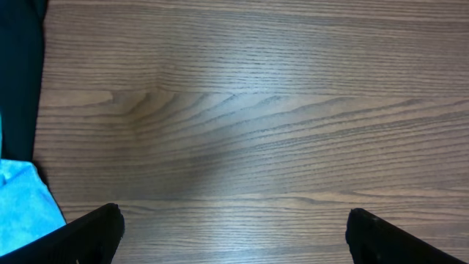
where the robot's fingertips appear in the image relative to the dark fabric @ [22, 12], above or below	below
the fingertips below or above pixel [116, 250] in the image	above
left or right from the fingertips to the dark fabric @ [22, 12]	left
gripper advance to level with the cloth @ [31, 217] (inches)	4.5
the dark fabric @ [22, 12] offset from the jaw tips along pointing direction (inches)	6.9
